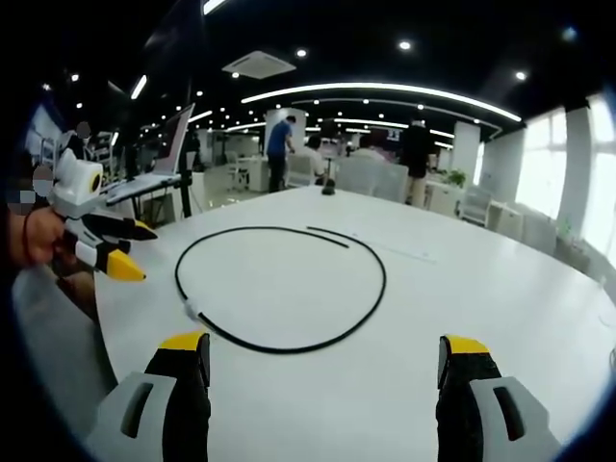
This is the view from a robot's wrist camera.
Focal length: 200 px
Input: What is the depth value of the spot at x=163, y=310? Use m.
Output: I'd estimate 0.238 m.
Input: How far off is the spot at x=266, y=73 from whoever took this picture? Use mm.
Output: Around 2553 mm.
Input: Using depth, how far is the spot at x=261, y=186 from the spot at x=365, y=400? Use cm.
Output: Close to 433.1 cm.
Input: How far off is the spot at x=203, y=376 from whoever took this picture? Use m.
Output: Roughly 0.069 m.
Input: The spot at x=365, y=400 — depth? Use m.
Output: About 0.163 m from the camera.
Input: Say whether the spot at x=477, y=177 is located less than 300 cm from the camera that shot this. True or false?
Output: false
